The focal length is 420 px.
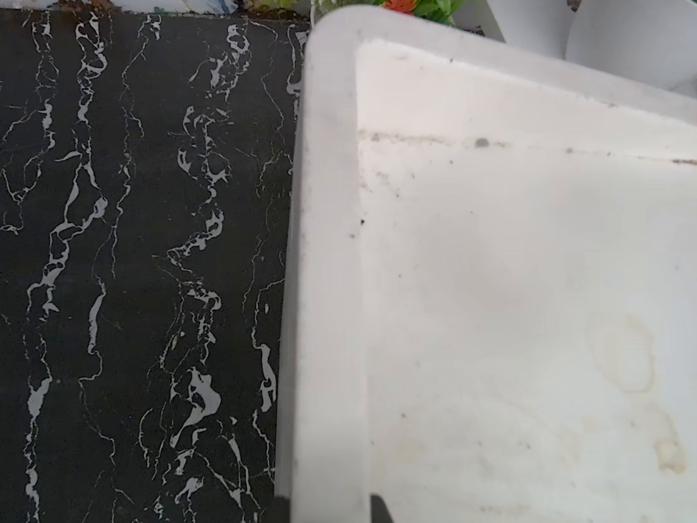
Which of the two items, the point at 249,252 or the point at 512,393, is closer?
the point at 512,393

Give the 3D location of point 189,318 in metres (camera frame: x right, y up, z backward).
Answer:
(-0.137, -0.046, -0.356)

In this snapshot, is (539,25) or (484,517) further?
(539,25)

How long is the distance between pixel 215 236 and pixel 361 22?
0.300 metres

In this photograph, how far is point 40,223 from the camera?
0.366 meters

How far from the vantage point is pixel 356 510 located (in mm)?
72

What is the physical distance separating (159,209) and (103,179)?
0.198 feet

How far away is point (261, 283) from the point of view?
38.0cm

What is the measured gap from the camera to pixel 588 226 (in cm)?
14.6

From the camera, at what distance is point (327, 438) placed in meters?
0.076

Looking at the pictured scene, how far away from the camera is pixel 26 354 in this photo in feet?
1.057

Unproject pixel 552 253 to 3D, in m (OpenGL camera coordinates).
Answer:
(0.065, 0.002, -0.139)

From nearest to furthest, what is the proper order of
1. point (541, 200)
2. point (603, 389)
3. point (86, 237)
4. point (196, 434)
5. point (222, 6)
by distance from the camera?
point (603, 389) → point (541, 200) → point (196, 434) → point (86, 237) → point (222, 6)

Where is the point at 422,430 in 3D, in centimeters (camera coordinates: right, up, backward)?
(1.8, -4.1, -10.7)

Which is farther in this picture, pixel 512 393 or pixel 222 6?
pixel 222 6

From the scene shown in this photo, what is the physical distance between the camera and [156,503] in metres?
0.298

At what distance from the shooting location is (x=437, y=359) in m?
0.116

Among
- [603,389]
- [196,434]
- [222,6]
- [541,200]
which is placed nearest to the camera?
[603,389]

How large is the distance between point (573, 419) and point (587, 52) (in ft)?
0.872

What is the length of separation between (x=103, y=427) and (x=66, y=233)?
16.5cm

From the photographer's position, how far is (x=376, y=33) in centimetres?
12.2

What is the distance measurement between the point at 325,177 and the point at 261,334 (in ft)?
0.924

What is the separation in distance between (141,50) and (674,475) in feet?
1.765
